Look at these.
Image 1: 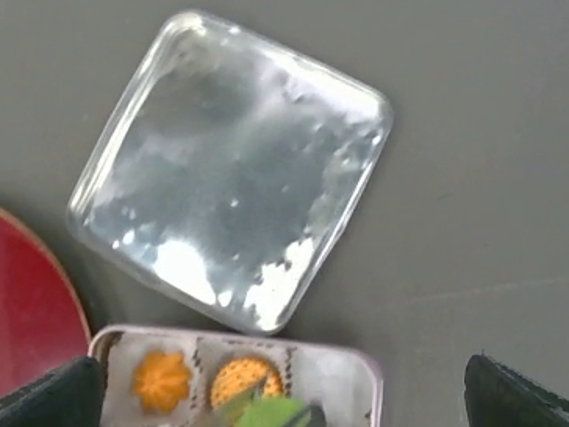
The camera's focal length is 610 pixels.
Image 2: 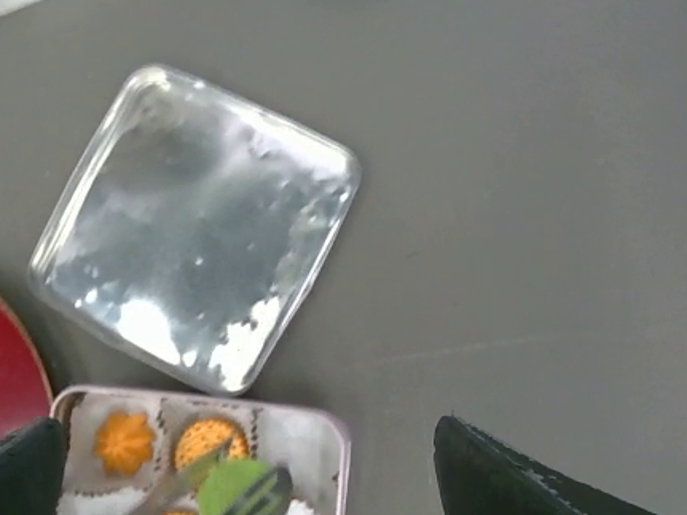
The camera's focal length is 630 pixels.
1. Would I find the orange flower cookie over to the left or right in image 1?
left
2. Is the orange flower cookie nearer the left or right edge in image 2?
left
